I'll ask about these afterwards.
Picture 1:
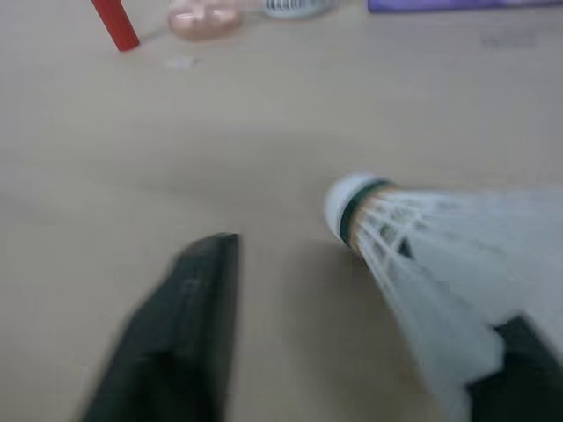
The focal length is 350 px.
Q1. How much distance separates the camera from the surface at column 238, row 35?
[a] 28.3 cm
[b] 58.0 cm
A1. [a]

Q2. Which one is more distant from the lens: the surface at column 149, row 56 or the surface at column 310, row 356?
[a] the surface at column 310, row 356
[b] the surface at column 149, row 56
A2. [b]

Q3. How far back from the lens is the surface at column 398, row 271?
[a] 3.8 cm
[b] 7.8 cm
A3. [b]

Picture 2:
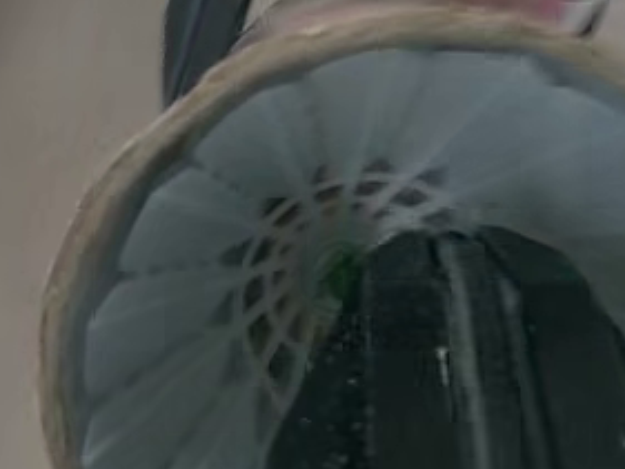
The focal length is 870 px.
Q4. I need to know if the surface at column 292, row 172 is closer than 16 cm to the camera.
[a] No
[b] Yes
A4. [b]

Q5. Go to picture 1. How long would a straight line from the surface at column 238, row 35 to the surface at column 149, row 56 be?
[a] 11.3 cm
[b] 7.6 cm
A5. [b]

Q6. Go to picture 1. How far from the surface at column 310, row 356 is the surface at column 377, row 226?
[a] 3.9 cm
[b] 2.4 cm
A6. [a]

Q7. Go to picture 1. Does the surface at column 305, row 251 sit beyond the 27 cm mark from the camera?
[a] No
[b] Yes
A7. [a]

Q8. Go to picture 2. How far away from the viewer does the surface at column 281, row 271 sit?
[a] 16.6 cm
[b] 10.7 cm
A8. [b]

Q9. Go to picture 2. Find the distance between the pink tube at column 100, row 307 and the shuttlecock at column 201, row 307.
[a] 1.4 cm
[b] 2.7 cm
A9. [a]

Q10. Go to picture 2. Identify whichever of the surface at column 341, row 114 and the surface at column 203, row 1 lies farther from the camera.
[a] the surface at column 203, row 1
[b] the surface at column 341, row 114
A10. [a]

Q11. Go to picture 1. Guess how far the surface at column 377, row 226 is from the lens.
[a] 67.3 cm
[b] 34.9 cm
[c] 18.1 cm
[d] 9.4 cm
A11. [d]

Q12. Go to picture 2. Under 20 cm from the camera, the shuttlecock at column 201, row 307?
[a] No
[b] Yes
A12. [b]

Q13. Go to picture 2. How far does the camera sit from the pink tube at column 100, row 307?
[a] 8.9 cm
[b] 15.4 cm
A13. [a]

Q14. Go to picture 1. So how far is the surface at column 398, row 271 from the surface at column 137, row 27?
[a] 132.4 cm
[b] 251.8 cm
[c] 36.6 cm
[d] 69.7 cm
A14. [c]

